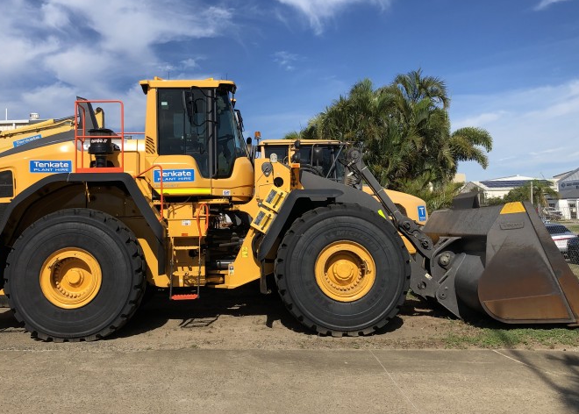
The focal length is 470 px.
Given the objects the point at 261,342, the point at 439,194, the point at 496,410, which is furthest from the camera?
the point at 439,194

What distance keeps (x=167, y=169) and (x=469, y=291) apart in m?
4.06

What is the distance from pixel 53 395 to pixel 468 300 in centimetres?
477

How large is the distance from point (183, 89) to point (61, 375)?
3.65m

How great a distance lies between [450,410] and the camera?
12.8 feet

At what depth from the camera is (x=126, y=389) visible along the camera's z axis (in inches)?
164

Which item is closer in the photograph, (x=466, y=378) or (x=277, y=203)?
(x=466, y=378)

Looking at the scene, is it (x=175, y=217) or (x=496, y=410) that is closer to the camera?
(x=496, y=410)

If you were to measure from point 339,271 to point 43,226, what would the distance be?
3.66 metres

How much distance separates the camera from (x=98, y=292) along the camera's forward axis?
557cm

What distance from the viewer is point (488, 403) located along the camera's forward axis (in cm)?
401

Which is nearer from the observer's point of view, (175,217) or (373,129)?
(175,217)

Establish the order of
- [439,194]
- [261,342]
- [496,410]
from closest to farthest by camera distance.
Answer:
[496,410] < [261,342] < [439,194]

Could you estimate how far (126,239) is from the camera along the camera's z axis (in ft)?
18.3

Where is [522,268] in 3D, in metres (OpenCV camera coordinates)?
(2.75, 0.73, 5.80)

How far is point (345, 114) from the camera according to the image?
64.4 feet

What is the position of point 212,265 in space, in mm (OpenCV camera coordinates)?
(-1028, 776, 6277)

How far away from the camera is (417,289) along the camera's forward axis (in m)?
6.33

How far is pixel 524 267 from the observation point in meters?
5.81

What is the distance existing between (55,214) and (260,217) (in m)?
2.52

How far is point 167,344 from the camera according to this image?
5.56 meters

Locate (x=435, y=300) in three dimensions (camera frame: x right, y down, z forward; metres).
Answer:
(2.07, 1.33, 6.92)

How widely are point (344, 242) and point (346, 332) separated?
1.09m
